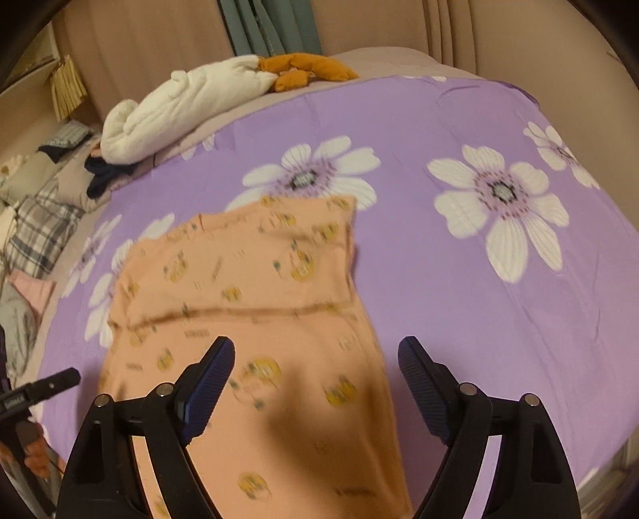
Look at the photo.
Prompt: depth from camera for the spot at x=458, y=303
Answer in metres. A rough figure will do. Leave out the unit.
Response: 0.19

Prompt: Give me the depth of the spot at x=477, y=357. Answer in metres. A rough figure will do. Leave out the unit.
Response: 0.16

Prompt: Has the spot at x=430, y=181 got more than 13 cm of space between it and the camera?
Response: yes

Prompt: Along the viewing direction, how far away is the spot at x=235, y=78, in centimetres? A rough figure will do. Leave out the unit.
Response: 48

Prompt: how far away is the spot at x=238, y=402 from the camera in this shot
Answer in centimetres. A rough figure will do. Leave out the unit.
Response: 18

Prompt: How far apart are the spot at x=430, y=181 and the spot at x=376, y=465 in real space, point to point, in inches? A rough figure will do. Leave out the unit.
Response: 13

